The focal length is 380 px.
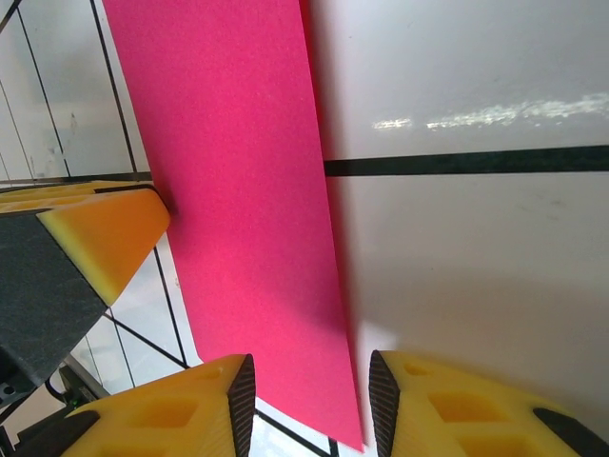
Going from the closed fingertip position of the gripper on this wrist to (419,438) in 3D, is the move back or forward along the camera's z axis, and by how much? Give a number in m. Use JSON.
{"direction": "back", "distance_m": 0.033}

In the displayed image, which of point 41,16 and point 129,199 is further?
point 41,16

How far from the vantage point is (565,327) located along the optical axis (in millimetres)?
67

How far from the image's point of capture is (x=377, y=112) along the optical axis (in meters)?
0.080

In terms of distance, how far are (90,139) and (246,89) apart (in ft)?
0.435

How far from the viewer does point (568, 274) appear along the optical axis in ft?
0.210

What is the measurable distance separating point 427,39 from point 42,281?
121mm

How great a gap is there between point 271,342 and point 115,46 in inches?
5.05

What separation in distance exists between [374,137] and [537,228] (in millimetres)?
36

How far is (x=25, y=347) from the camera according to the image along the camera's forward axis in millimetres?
115

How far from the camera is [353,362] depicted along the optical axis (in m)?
0.108

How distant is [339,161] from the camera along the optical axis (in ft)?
0.296

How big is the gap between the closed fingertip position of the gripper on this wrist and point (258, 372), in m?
0.057

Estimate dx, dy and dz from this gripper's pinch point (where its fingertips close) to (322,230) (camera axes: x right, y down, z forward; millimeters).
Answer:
(3, -35, 5)

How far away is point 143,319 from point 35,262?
120 mm

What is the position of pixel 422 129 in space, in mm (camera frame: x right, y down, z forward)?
(23, -20, 74)

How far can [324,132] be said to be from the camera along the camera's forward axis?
9.1cm

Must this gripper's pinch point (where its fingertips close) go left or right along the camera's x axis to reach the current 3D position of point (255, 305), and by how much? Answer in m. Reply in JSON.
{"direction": "left", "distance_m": 0.019}

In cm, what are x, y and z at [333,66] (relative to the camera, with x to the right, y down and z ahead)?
(0.7, -3.7, 8.4)

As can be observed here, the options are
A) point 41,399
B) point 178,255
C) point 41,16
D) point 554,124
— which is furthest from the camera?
point 41,399

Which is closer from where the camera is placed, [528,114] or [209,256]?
[528,114]

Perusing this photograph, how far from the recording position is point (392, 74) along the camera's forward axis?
7.5 centimetres

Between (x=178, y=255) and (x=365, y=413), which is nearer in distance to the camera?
(x=365, y=413)

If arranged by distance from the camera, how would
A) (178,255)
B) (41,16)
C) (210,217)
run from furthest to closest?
(41,16) → (178,255) → (210,217)

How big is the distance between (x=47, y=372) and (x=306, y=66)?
122mm

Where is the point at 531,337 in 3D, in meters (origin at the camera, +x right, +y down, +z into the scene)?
(0.044, 0.020, 0.072)

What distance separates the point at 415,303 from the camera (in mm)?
87
